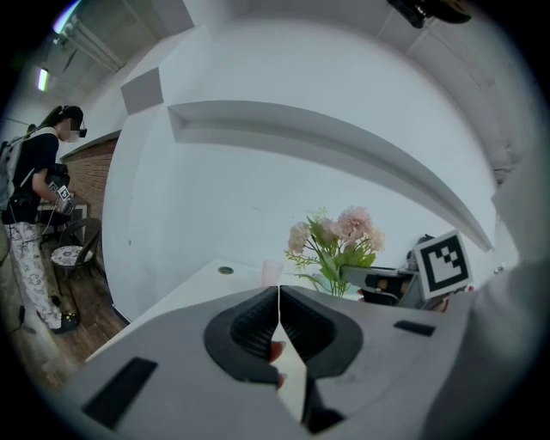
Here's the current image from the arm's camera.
- What's the camera's distance to the spot at pixel (x=312, y=202)?
- 602 mm
- The spot at pixel (x=293, y=338) further away than the spot at pixel (x=162, y=175)?
- No
- Straight-line distance, the spot at pixel (x=375, y=177) to the spot at pixel (x=236, y=278)?
- 852 mm
